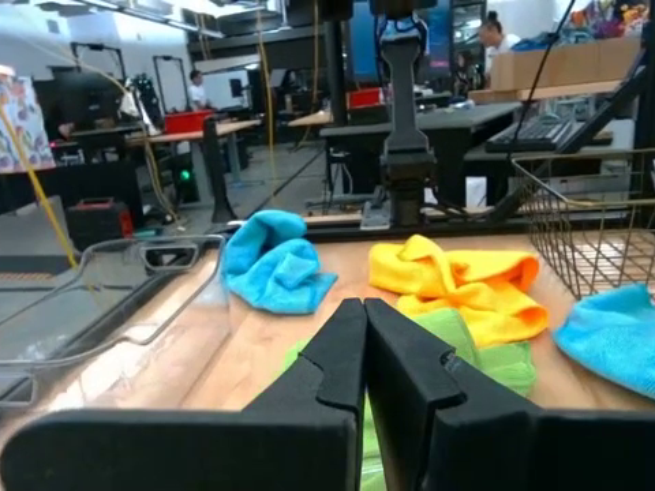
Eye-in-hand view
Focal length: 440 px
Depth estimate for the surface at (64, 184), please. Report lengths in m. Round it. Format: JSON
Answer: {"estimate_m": 4.0}
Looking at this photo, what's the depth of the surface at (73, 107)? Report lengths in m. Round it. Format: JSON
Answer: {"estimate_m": 4.1}
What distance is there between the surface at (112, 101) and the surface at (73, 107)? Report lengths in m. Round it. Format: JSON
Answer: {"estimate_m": 0.4}
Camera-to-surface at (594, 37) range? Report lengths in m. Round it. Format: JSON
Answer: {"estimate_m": 2.2}
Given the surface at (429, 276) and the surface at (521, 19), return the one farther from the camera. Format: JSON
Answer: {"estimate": "surface at (521, 19)"}
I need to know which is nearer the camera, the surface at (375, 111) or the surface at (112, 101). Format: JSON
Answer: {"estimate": "surface at (375, 111)"}
